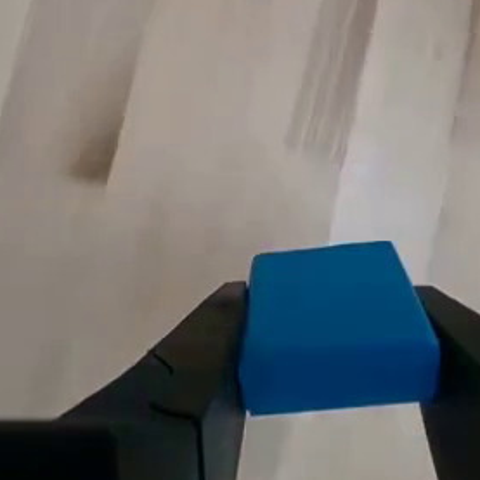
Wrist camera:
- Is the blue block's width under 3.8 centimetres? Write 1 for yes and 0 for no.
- 1
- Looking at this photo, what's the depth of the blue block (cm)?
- The range from the camera to the blue block is 8.0 centimetres.
